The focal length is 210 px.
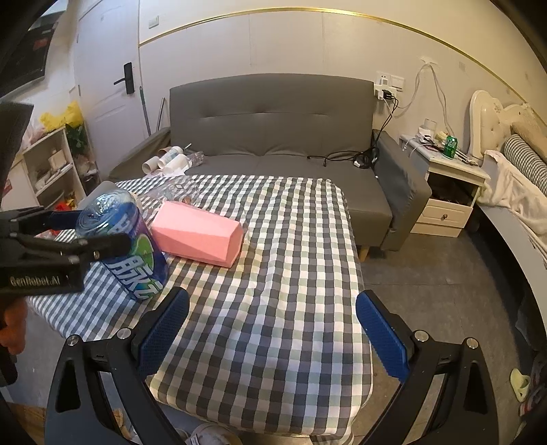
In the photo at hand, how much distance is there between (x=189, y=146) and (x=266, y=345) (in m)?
1.202

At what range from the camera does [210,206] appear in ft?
1.095

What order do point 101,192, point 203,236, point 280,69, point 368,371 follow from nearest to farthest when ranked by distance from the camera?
point 368,371, point 203,236, point 101,192, point 280,69

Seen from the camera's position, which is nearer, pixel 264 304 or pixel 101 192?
pixel 264 304

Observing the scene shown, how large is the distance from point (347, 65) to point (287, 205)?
1034mm

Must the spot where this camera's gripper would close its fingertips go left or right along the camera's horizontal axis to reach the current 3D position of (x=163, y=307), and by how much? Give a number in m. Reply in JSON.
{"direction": "left", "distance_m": 0.051}

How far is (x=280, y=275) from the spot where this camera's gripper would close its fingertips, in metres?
0.097

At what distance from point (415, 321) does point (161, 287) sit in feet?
2.855

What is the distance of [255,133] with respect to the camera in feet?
3.362

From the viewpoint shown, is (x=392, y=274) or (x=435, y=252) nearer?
(x=392, y=274)

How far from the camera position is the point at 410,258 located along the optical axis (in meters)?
0.891

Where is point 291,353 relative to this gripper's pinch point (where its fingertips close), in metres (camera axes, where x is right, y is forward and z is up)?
(0.014, 0.030, -0.070)

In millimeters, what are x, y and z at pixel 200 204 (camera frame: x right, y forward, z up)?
(-124, 341, 43)

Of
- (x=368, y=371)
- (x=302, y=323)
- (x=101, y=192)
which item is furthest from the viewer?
(x=101, y=192)

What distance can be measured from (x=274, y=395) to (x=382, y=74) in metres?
1.321

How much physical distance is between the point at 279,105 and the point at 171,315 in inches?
42.70

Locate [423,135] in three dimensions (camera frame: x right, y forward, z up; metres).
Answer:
(0.791, 0.821, 0.499)

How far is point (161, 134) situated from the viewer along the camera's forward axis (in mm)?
1059

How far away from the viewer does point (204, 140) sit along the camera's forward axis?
1.080 m

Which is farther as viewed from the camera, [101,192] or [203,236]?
[101,192]

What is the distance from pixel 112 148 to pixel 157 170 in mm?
947

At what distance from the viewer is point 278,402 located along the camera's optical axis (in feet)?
0.412

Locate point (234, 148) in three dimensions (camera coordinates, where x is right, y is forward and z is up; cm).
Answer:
(-21.2, 108.0, 44.4)

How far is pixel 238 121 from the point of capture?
1003mm

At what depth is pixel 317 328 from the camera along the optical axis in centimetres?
17.8

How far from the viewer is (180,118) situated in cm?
103.9

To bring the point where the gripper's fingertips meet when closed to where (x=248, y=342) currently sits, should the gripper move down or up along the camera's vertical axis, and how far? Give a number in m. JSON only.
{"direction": "down", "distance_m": 0.063}
